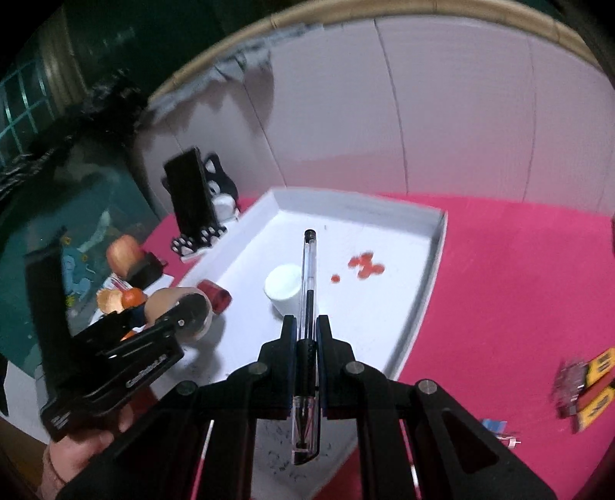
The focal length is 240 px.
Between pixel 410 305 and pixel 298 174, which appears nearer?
pixel 410 305

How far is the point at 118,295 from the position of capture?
1.055ft

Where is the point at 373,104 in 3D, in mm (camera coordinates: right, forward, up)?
(86, 239, 192)

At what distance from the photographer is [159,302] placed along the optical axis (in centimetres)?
17.7

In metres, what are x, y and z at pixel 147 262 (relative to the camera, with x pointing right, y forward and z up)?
(-0.267, 0.339, -0.005)

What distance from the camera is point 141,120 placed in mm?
336

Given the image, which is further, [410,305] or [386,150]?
[386,150]

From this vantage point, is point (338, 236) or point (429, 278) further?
point (338, 236)

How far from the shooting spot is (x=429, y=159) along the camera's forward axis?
265 millimetres

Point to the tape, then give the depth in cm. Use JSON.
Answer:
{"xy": [157, 304], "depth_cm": 17.6}

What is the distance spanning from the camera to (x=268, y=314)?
247mm

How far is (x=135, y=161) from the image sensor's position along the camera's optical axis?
0.444 meters

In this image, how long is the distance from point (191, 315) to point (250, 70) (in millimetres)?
293

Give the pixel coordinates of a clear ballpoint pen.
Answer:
[308, 277]

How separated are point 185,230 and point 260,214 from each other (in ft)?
0.426

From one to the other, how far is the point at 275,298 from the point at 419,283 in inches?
5.56

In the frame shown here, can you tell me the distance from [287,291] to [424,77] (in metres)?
0.281

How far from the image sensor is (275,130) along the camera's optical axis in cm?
31.3

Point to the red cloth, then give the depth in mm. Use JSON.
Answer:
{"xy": [500, 269], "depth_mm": 187}

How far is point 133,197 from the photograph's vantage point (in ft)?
1.465
